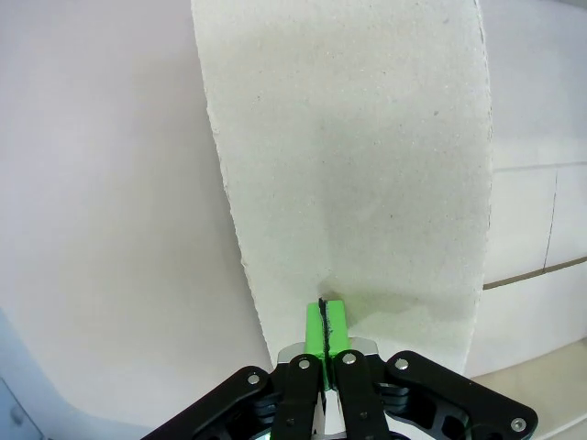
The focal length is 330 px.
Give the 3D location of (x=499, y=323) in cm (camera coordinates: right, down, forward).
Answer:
(19.0, 9.0, 25.2)

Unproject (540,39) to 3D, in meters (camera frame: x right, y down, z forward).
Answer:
(0.176, -0.130, 0.159)

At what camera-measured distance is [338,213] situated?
12.8 cm

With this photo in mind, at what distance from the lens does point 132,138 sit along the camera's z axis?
0.213 m

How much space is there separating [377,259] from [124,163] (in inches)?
7.47

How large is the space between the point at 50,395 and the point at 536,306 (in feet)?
2.130

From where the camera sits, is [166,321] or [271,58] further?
[166,321]

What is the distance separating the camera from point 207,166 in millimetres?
218

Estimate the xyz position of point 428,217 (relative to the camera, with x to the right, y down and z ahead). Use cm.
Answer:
(5.2, -0.2, 11.8)

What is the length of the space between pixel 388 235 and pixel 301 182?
0.130 ft

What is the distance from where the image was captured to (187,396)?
32.0 cm

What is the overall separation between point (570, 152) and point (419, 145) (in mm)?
192

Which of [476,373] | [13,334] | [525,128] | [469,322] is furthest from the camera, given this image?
[13,334]

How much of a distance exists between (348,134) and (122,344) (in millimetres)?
307

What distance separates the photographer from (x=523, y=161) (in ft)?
0.646

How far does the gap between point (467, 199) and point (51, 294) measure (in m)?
0.370

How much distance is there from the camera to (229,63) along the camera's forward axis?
115 mm

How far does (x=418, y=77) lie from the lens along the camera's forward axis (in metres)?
0.099

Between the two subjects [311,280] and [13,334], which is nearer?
[311,280]

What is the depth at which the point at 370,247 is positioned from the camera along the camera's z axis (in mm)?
130

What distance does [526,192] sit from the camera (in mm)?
206

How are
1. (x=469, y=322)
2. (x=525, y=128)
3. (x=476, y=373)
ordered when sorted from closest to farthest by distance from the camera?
1. (x=469, y=322)
2. (x=525, y=128)
3. (x=476, y=373)
